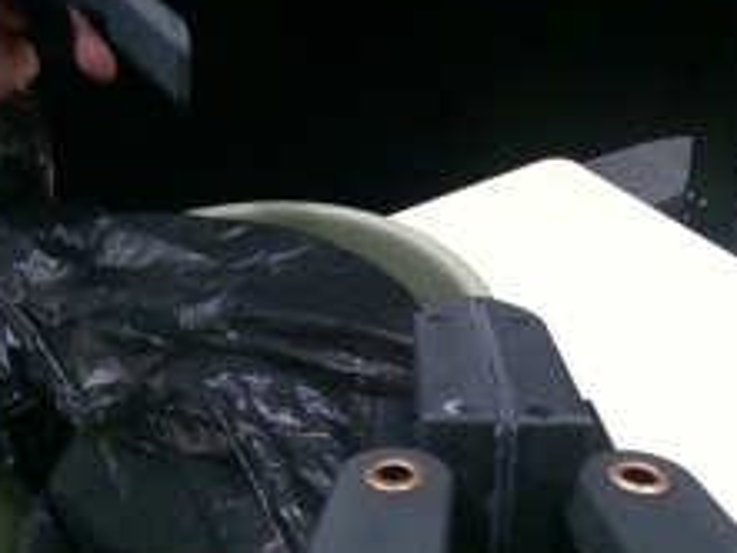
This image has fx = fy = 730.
Query: Estimate the distance between the camera and pixel (671, 408). [metres]
Result: 0.440 m
Query: Can you measure pixel (651, 384) to pixel (135, 311)? [metres]
Result: 0.346 m
Query: Need depth of pixel (651, 384) from the camera. [metres]
Result: 0.458 m
Query: Find the depth of pixel (491, 484). [metres]
Result: 0.078 m
